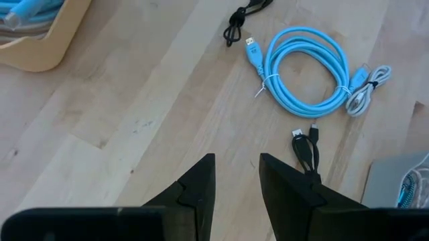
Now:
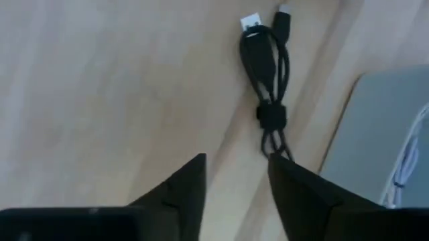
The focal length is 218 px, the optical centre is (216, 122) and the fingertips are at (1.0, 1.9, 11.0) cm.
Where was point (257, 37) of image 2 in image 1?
[301, 139]
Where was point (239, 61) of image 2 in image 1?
[292, 151]
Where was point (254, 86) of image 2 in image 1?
[301, 163]
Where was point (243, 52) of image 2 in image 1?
[294, 147]
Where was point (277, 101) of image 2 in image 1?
[314, 170]
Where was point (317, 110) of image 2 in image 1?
[344, 182]
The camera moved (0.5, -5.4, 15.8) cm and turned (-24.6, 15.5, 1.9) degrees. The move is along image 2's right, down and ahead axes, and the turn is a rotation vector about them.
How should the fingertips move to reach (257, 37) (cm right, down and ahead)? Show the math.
In image 1: (301, 139)
Lens distortion: small, but there's too little parallax to triangulate reliably
Estimated depth ~ 14.4 cm
Right of the camera = (x - centre x) * depth / focal length = (257 - 216) * 14.4 / 218 = 2.7 cm
Down from the camera = (y - centre y) * depth / focal length = (37 - 122) * 14.4 / 218 = -5.6 cm
From the fingertips = (right, down, depth) - fingertips = (2.7, -5.6, 14.4) - (1.0, 1.9, 11.0) = (1.7, -7.5, 3.4) cm
Between the fingers? no
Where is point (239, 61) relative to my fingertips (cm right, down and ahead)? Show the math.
In image 1: (292, 151)
Lens distortion: small
With the camera's turn undone = (292, 151) rotated by (24.6, -15.5, -1.9) degrees = (230, 54)
Shift in x = 230 - 239 = -9 px, too small to triangulate
Estimated depth ~ 15.1 cm
Right of the camera = (x - centre x) * depth / focal length = (239 - 216) * 15.1 / 218 = 1.6 cm
Down from the camera = (y - centre y) * depth / focal length = (61 - 122) * 15.1 / 218 = -4.2 cm
From the fingertips = (right, down, depth) - fingertips = (1.6, -4.2, 15.1) - (1.0, 1.9, 11.0) = (0.6, -6.1, 4.1) cm
Between the fingers? no
